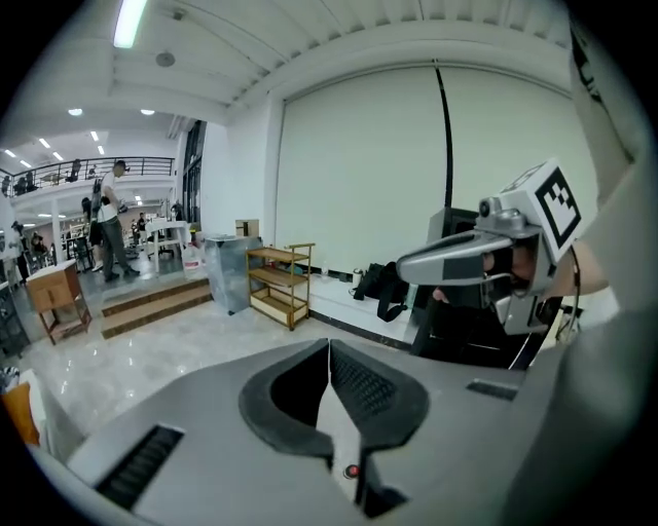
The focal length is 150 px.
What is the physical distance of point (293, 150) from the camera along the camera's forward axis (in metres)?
1.613

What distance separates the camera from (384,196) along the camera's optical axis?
124.6 centimetres

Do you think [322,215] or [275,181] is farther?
[275,181]

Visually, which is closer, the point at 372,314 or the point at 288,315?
the point at 372,314

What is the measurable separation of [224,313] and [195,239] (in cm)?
252.0

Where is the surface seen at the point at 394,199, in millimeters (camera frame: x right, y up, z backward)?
(561, 534, -1211)

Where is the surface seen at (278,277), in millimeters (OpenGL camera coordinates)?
(-508, -157, -1529)

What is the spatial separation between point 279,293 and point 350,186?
147.1 centimetres

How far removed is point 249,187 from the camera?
1.846 m

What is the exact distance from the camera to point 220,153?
2.186 meters

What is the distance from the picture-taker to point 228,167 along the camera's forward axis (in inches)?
81.63

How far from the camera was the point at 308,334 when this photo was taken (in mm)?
1408

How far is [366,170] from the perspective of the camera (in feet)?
4.157

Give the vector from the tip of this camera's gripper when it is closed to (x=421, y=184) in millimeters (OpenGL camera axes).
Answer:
(742, 687, -963)

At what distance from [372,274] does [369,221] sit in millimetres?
493

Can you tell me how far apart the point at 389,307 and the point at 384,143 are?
1423mm

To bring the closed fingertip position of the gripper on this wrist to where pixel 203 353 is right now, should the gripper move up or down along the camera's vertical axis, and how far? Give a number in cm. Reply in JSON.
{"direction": "down", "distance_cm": 72.1}

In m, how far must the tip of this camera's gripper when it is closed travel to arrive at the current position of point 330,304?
1.441

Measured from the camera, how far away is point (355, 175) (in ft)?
4.363

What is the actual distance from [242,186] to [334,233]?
5.136 ft

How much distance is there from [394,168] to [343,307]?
132.2 centimetres

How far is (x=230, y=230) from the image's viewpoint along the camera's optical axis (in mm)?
2279

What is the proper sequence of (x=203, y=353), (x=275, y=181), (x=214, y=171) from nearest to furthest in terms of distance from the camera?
(x=203, y=353)
(x=275, y=181)
(x=214, y=171)

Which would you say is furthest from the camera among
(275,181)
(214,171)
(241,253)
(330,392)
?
(214,171)

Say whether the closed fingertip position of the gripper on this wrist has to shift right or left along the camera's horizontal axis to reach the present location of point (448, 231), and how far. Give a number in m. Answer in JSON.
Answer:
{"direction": "right", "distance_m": 0.323}

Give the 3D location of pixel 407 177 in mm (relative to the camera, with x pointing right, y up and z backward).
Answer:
(657, 709, -1112)

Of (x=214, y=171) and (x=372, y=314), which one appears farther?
(x=214, y=171)
